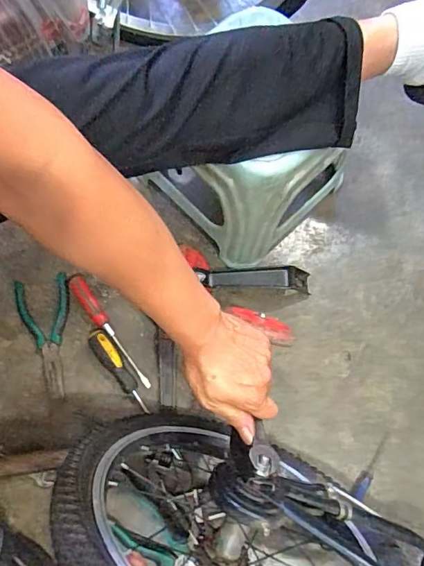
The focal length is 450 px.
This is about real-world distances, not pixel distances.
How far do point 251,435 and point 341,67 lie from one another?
0.427 meters

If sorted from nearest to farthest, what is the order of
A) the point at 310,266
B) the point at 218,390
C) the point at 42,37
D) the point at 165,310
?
the point at 165,310 < the point at 218,390 < the point at 42,37 < the point at 310,266

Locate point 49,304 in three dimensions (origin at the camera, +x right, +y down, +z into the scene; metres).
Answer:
(-0.254, 0.034, 0.700)

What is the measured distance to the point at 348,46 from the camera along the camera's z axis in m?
0.511

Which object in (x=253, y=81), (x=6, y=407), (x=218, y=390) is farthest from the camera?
(x=6, y=407)

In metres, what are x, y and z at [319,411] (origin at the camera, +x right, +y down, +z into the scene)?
(0.166, 0.199, 0.693)

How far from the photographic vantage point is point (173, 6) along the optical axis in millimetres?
846

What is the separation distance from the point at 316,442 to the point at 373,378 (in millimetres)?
137

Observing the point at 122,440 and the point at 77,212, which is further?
the point at 122,440

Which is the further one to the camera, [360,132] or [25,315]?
[360,132]

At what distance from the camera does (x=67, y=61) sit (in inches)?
17.30

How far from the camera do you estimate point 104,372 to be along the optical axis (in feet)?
2.216

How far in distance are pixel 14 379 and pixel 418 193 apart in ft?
2.445

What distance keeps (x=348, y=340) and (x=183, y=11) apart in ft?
2.199

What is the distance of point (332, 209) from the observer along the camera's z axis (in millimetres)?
784

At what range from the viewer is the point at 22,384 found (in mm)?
669

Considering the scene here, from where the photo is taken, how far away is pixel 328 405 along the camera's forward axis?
2.283ft

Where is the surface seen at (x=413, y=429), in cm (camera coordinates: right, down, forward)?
(31.1, 22.6, 69.0)

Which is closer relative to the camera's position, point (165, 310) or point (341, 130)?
point (165, 310)

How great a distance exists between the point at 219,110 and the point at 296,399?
441 millimetres

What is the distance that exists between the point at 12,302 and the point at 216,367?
0.406 meters

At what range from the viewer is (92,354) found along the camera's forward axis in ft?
2.237

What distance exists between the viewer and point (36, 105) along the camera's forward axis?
0.898 feet
